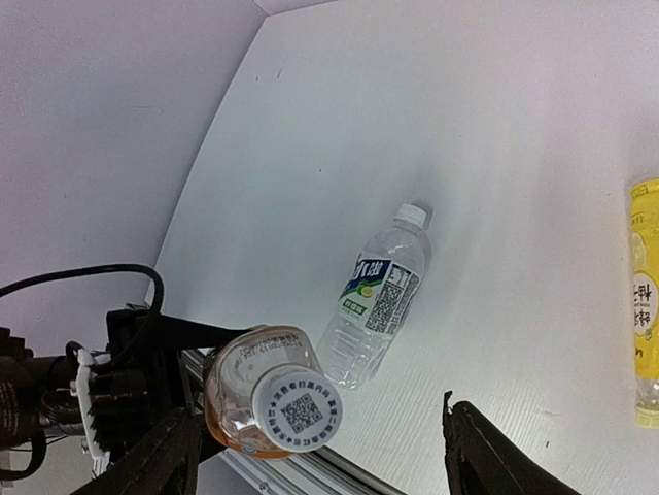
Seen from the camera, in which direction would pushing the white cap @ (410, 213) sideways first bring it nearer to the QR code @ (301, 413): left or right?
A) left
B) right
A)
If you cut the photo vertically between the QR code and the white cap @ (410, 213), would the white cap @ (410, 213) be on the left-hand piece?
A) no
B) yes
A)
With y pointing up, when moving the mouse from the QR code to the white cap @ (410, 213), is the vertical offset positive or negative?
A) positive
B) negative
A)
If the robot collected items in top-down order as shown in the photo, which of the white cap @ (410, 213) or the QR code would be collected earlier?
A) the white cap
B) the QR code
A)
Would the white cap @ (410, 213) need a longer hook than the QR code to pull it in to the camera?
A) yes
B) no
A)
